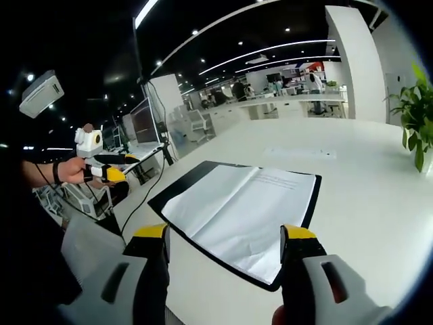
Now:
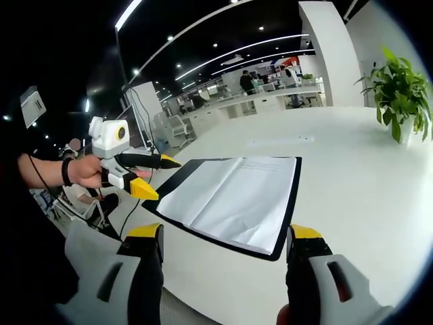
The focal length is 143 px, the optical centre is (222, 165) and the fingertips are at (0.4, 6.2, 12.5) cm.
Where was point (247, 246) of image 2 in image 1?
[248, 273]
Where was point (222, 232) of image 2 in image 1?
[225, 252]
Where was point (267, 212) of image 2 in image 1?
[276, 237]
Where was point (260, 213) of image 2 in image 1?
[268, 237]
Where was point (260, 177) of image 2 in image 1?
[274, 194]
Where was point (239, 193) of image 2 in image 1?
[250, 209]
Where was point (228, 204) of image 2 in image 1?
[236, 220]
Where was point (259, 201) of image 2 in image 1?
[270, 223]
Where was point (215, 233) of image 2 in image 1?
[217, 251]
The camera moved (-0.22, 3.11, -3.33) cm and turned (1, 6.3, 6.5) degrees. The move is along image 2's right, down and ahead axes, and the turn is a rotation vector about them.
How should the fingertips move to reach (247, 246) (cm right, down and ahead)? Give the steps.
Same point in image 1: (248, 273)
Lens distortion: too large to triangulate
Depth by eye ≈ 21.2 cm
Right of the camera ≈ 4.3 cm
Down from the camera ≈ 13.8 cm
Offset = (right, down, depth) − fingertips = (4.3, 13.8, 21.2) − (0.4, 6.2, 12.5) = (3.9, 7.6, 8.7) cm
Between the fingers? no
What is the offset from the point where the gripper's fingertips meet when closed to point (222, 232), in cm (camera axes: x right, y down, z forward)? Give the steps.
Same point in image 1: (225, 252)
Lens distortion: too large to triangulate
Depth by eye ≈ 25.4 cm
Right of the camera ≈ 0.2 cm
Down from the camera ≈ 12.9 cm
Offset = (right, down, depth) − fingertips = (0.2, 12.9, 25.4) − (0.4, 6.2, 12.5) = (-0.2, 6.7, 12.9) cm
Between the fingers? no
